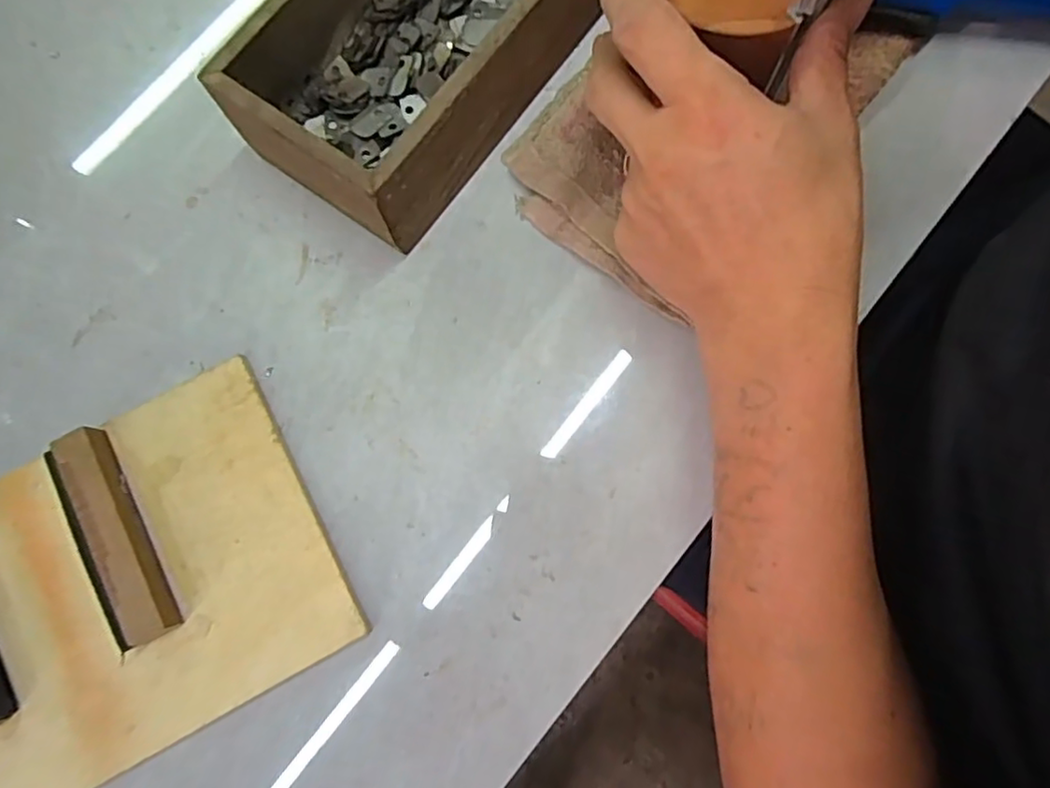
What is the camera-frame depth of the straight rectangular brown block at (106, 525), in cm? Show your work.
Edge pixels: (66, 433), (153, 640)
True size parallel to the image plane ≈ 10.0 cm
Size in the image = √((153 - 66)² + (640 - 433)²) = 225 px
Focal length ≈ 650 px
Depth = focal length × true size / size in the image = 650 × 10.0 / 225 = 28.9 cm
